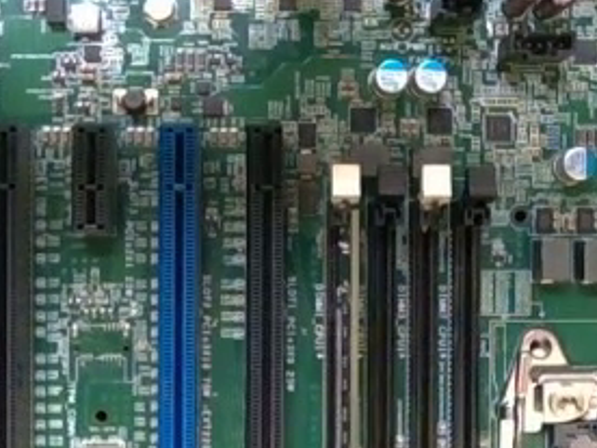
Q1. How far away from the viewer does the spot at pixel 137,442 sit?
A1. Close to 206 mm.

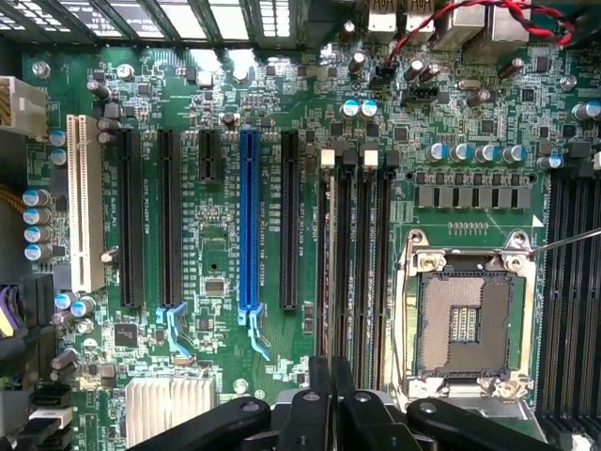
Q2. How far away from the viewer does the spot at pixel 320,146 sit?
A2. Close to 194 mm.

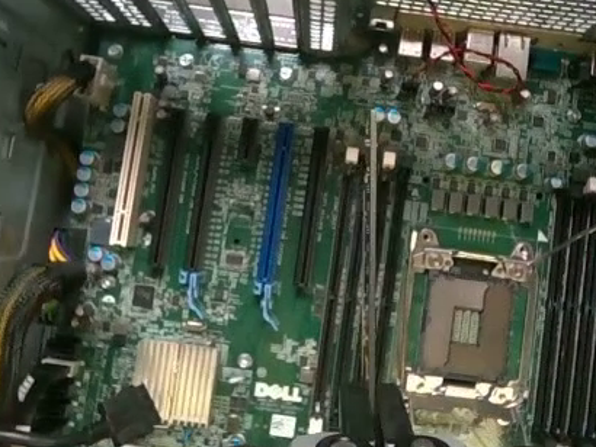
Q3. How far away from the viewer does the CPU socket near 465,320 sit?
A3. Close to 325 mm.

